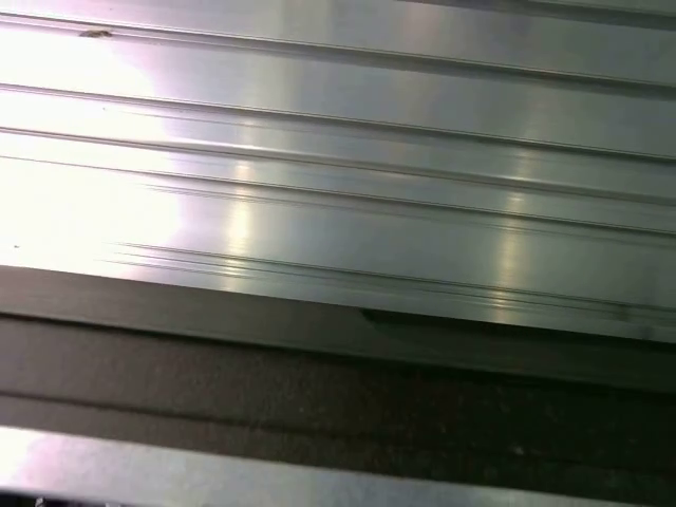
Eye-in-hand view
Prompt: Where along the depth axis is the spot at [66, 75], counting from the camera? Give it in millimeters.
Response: 232 millimeters

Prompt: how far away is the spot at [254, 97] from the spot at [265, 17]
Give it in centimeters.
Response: 4.4 centimeters

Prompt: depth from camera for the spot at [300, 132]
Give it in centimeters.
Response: 23.1 centimeters

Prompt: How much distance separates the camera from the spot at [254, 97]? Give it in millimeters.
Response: 230 millimeters

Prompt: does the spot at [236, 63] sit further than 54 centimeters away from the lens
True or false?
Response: false

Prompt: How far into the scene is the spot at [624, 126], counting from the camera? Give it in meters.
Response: 0.227 meters

